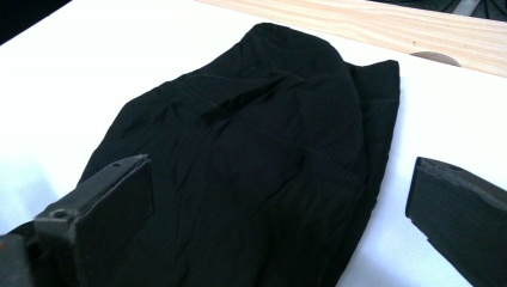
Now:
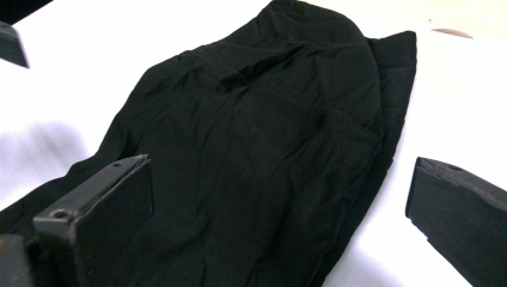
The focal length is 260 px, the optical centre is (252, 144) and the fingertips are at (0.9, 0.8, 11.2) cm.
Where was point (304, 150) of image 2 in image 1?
[285, 192]
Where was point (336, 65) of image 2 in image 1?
[317, 98]
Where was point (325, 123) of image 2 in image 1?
[306, 165]
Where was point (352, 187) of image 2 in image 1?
[333, 235]
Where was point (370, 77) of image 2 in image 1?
[351, 112]
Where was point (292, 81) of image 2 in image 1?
[273, 116]
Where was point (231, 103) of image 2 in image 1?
[211, 139]
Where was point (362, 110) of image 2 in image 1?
[344, 150]
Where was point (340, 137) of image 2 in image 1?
[321, 180]
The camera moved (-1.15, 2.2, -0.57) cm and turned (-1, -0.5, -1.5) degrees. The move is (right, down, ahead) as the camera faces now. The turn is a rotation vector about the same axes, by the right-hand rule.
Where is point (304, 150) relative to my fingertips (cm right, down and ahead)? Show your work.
Match in image 1: (285, 192)
Lens distortion: small
With the camera's turn undone = (285, 192) rotated by (1, 0.5, 1.5) degrees = (286, 188)
Disparity in y = 188 − 150 = 38 px
Pixels from centre = 188 − 144 = 44 px
Depth = (focal length × move down − pixels from centre × move ahead) / disparity = (260 × 2.2 − 44 × (-0.57)) / 38 = (572 − (-25.08)) / 38 = 597.08 / 38 = 15.7 cm
Right of the camera = (x − centre x) × depth / focal length = (304 − 252) × 15.7 / 260 = 3.1 cm
Down from the camera = (y − centre y) × depth / focal length = (150 − 144) × 15.7 / 260 = 0.4 cm
Offset = (right, down, depth) − fingertips = (3.1, 0.4, 15.7) − (0.9, 0.8, 11.2) = (2.2, -0.4, 4.5) cm
Is that point where the fingertips would close? no
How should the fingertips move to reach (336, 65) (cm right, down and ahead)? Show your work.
Match in image 1: (317, 98)
Lens distortion: small
With the camera's turn undone = (317, 98) rotated by (1, 0.5, 1.5) degrees = (321, 95)
Disparity in y = 95 − 65 = 30 px
Pixels from centre = 95 − 144 = -49 px
Depth = (focal length × move down − pixels from centre × move ahead) / disparity = (260 × 2.2 − (-49) × (-0.57)) / 30 = (572 − 27.93) / 30 = 544.07 / 30 = 18.1 cm
Right of the camera = (x − centre x) × depth / focal length = (336 − 252) × 18.1 / 260 = 5.8 cm
Down from the camera = (y − centre y) × depth / focal length = (65 − 144) × 18.1 / 260 = -5.5 cm
Offset = (right, down, depth) − fingertips = (5.8, -5.5, 18.1) − (0.9, 0.8, 11.2) = (4.9, -6.3, 6.9) cm
Is that point where the fingertips would close? no
